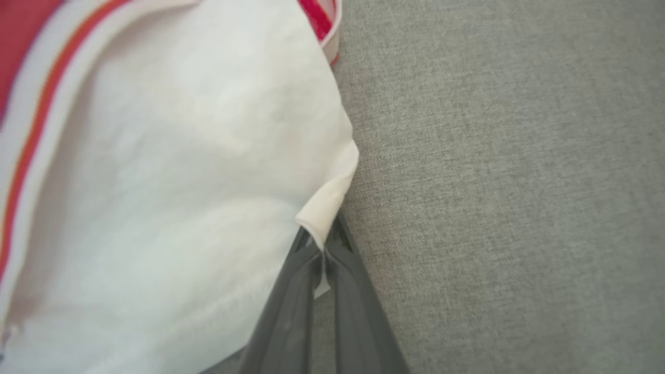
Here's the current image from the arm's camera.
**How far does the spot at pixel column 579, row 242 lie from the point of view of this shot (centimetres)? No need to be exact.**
That's 9 cm.

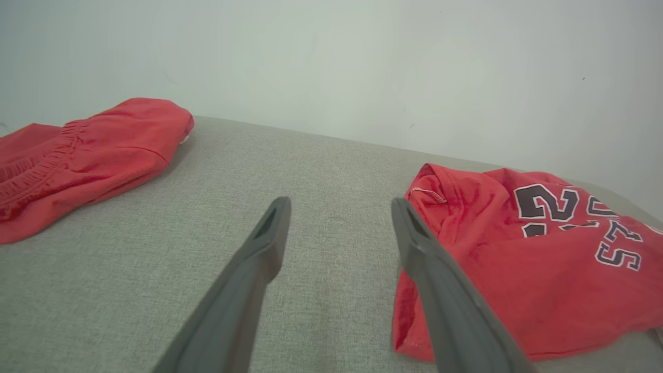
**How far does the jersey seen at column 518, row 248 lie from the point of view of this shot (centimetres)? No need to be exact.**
That's 23 cm.

